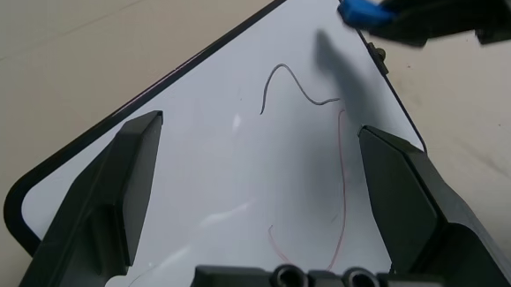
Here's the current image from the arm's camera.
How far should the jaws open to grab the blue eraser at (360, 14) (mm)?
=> ~22 mm
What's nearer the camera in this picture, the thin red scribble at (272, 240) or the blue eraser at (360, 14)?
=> the thin red scribble
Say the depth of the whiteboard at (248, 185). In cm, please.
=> ~17.3 cm
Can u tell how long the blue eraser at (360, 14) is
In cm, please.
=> ~3.4 cm
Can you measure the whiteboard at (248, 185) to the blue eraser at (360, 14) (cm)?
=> ~16.0 cm
